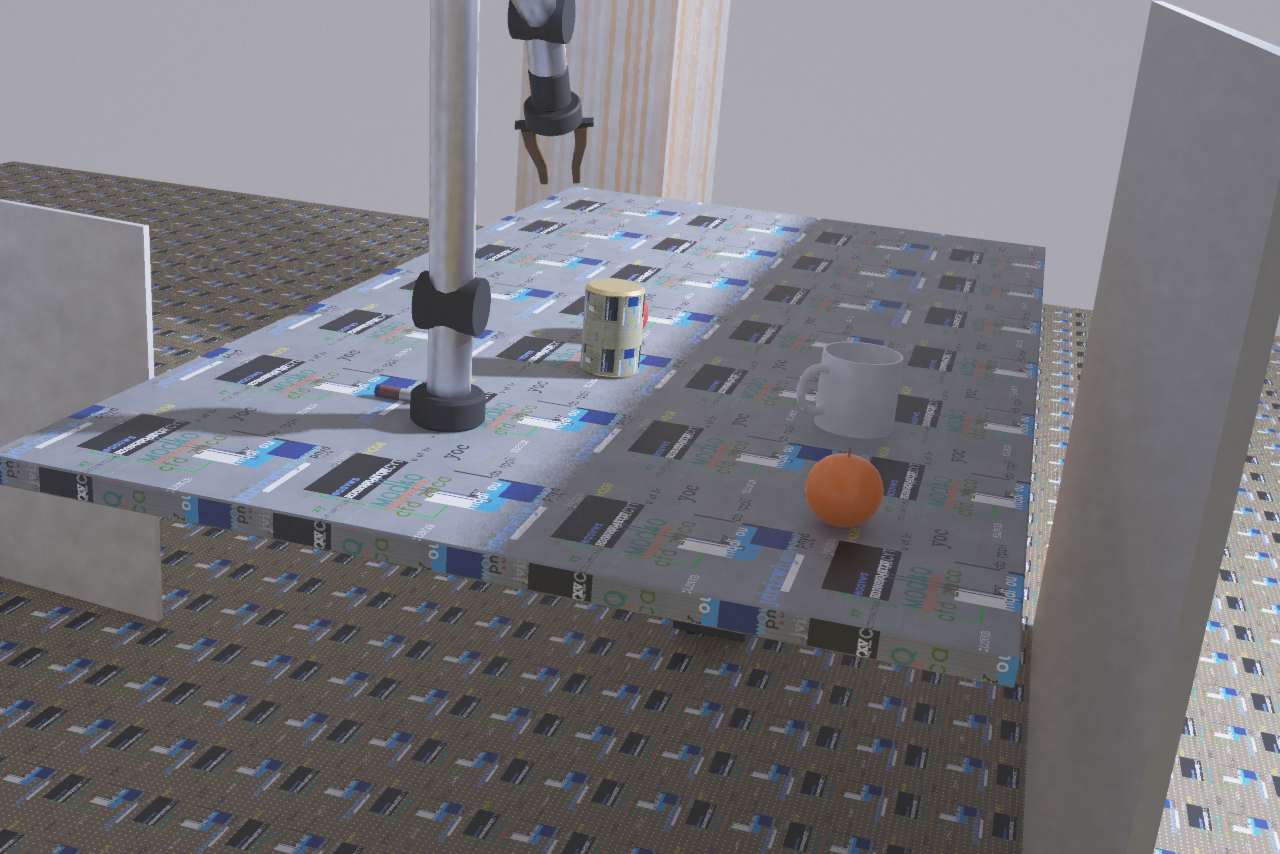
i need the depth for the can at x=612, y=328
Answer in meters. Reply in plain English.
Its depth is about 1.73 m.

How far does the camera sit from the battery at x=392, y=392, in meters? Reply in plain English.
Roughly 1.61 m from the viewpoint.

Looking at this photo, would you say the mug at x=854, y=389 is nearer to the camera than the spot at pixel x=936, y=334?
Yes

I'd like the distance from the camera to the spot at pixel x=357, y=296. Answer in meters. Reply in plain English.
I'd estimate 2.02 m.

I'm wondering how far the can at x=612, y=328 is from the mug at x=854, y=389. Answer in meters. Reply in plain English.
It's about 0.31 m.

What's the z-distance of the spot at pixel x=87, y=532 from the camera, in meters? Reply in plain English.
About 2.75 m.

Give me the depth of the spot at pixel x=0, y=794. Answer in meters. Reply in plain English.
It's 2.20 m away.

